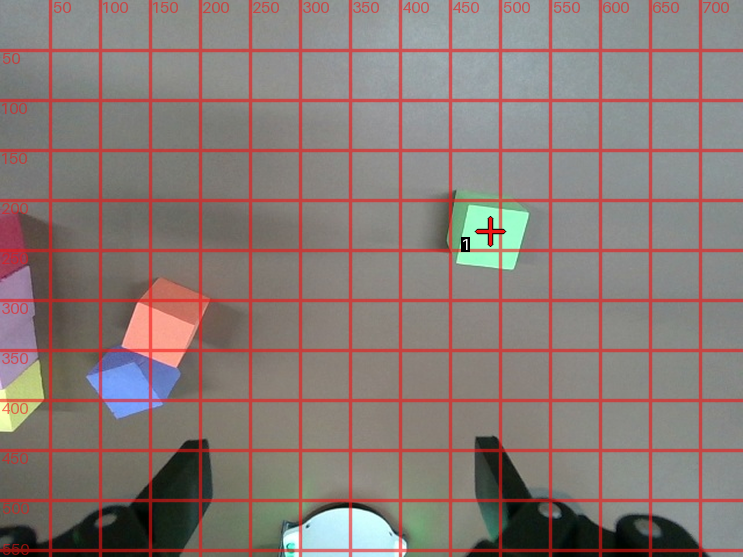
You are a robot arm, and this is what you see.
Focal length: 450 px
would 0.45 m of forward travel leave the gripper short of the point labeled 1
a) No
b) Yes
a
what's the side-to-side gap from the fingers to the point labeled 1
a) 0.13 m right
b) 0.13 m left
a
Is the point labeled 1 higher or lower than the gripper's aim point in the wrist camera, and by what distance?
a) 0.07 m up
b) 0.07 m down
a
